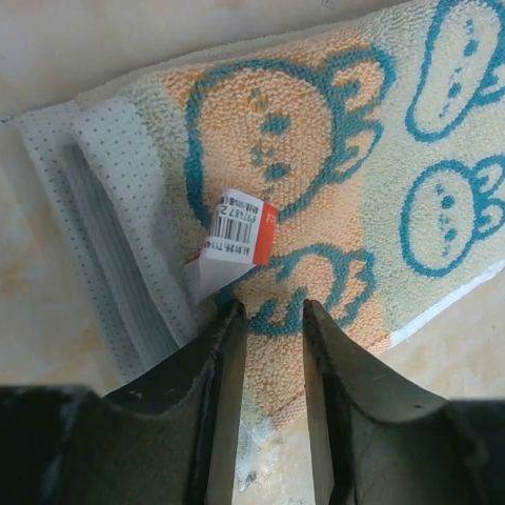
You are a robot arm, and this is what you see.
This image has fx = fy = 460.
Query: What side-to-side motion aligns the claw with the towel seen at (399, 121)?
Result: 43 millimetres to the right
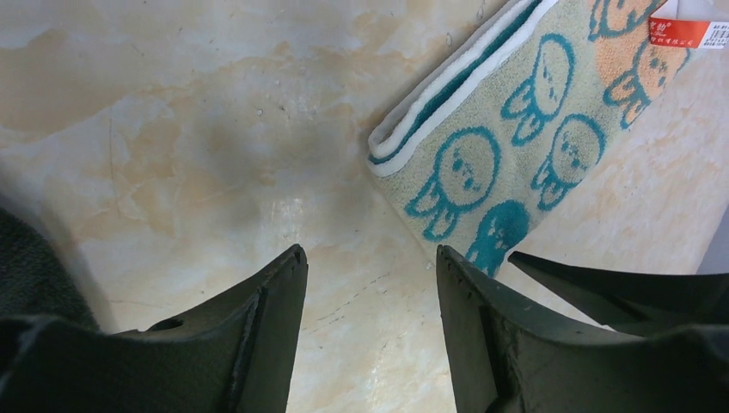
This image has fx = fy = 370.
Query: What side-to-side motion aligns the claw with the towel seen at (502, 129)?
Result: 75 millimetres to the right
